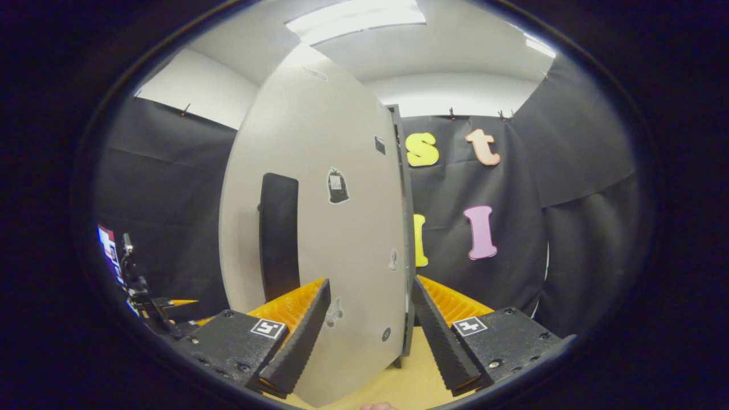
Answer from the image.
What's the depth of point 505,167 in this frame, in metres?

roughly 0.73m

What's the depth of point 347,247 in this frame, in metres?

roughly 0.23m

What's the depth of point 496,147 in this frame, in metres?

roughly 0.77m

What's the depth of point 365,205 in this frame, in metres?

roughly 0.27m

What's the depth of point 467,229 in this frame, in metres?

roughly 0.76m

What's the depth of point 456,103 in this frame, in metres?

roughly 0.94m

